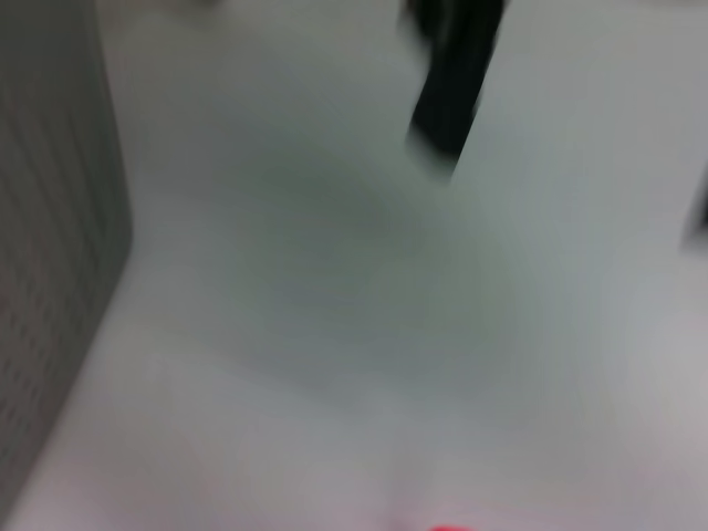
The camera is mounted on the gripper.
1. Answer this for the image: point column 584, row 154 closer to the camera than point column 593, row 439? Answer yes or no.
No
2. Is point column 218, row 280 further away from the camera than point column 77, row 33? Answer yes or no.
Yes
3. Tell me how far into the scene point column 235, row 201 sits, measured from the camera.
Roughly 31.1 cm.
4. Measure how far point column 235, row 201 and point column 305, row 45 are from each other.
It's about 9.5 cm.
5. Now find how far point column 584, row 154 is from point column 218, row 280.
19.7 cm
